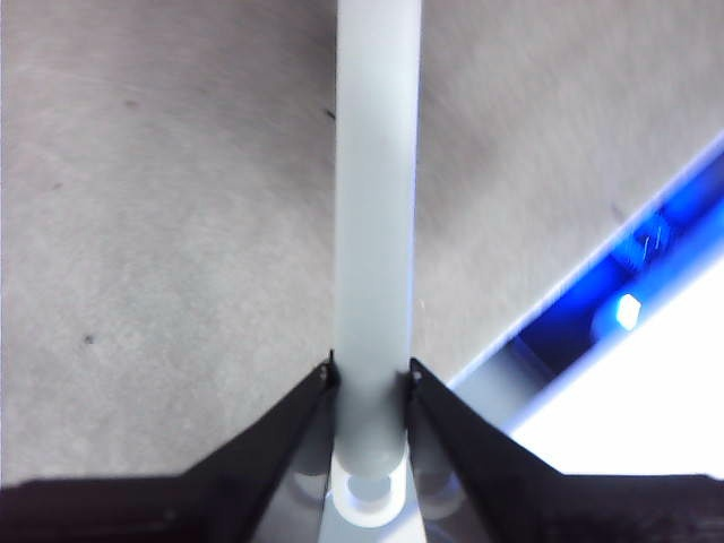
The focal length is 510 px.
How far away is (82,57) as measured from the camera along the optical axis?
12.31 inches

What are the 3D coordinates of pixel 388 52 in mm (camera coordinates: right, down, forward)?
(4, -45, 104)

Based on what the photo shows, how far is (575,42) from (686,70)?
0.173 ft

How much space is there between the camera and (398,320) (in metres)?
0.114

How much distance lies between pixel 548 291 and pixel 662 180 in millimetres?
75

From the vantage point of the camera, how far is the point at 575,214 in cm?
26.0

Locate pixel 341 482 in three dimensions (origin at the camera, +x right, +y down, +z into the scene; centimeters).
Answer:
(-0.7, 5.2, 12.7)

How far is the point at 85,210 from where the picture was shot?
32.3cm

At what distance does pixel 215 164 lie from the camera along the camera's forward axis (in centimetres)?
30.0

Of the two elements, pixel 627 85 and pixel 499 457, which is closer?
pixel 499 457

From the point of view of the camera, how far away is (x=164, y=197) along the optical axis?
0.309m

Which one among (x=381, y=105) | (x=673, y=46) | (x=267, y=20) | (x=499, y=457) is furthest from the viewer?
(x=267, y=20)

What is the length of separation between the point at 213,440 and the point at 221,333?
0.222 ft

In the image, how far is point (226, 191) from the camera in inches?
11.80

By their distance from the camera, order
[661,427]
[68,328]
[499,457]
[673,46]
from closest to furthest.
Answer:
[499,457] < [673,46] < [661,427] < [68,328]

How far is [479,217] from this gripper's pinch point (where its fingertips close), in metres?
0.159

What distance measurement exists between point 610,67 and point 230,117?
0.202 metres

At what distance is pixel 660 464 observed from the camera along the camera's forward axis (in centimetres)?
26.6

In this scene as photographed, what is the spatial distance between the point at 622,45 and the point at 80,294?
338 mm

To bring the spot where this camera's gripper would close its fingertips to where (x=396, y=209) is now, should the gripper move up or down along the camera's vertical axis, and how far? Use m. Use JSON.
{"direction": "up", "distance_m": 0.040}

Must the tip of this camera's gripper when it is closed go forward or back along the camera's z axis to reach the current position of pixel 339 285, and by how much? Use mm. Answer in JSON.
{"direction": "back", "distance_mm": 18}

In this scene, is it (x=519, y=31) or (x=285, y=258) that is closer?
(x=519, y=31)

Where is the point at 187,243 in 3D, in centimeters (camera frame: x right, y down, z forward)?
(-11.0, -1.7, 30.9)

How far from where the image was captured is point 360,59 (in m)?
0.105

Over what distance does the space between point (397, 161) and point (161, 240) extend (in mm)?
244

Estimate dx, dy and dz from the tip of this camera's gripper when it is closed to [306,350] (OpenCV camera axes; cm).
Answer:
(-3.8, 1.8, 16.6)

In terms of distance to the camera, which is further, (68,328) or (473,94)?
(68,328)
